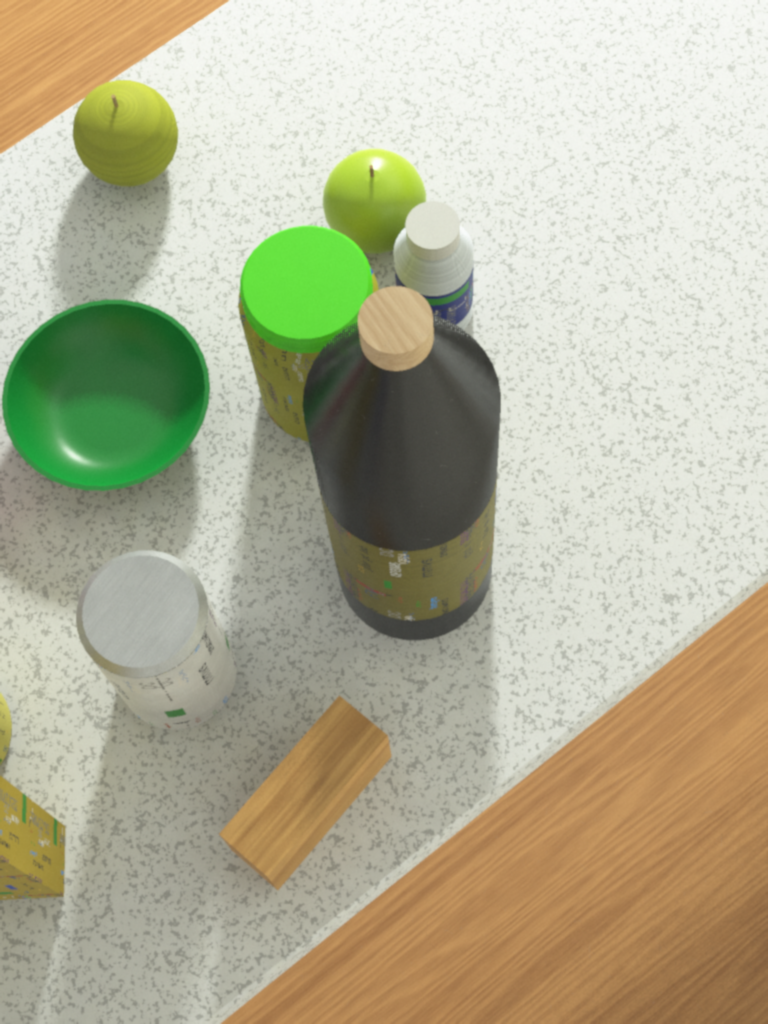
Q: From where this photo was taken, how far away is the bottle located at 437,261?
A: 935 millimetres
Q: From where this photo was taken, how far away is the jar located at 298,310?
A: 874 millimetres
Q: From where this photo was taken, how far away is the can located at 157,639?
A: 828 millimetres
Q: From where this photo was taken, how far away is the spot at 312,335?
A: 868 millimetres
Q: From where this photo was taken, how far away is the spot at 656,823?
A: 1645 millimetres
Q: From where this photo was taken, how far away is the spot at 114,677?
A: 837 millimetres
